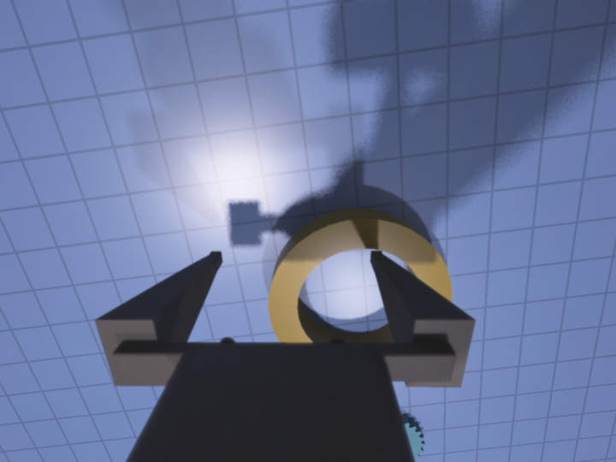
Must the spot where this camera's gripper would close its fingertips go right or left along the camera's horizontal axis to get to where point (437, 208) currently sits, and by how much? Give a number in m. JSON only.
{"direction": "right", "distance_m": 0.088}

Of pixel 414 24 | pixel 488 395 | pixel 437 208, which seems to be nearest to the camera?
pixel 414 24

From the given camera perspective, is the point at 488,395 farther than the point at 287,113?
Yes

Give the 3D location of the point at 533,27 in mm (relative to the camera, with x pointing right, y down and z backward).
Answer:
(119, -107, -165)

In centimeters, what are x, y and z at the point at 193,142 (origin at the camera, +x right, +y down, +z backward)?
(-6.6, -5.1, -18.1)

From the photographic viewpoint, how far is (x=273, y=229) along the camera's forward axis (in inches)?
7.81

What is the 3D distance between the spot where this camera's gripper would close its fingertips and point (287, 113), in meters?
0.081

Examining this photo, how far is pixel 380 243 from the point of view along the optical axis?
17.7cm

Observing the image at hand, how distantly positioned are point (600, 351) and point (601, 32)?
0.213 meters

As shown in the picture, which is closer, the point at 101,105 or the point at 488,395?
the point at 101,105

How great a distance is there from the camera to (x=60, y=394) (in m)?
0.238

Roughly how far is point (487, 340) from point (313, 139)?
189 mm

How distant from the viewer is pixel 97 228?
0.197 m

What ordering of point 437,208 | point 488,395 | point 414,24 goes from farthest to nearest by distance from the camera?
1. point 488,395
2. point 437,208
3. point 414,24

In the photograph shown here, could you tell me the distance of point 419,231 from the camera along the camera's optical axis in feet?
0.657

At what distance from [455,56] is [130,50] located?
0.570ft

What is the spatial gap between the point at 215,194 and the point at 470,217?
0.160 meters

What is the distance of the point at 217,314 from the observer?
21.7 cm

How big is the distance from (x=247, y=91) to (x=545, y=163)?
0.591 ft

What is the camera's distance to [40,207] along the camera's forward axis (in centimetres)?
19.2

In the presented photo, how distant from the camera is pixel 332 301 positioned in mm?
215

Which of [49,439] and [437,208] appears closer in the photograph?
[437,208]

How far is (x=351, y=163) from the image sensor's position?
0.611ft

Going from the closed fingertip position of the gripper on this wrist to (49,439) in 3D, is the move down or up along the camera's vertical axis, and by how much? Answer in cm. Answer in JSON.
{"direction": "down", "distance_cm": 15.3}

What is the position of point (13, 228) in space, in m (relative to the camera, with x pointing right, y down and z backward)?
(-0.184, -0.001, -0.196)

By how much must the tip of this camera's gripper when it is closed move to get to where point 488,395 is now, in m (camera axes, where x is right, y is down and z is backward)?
(0.147, 0.114, -0.068)

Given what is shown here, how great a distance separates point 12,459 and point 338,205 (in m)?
0.338
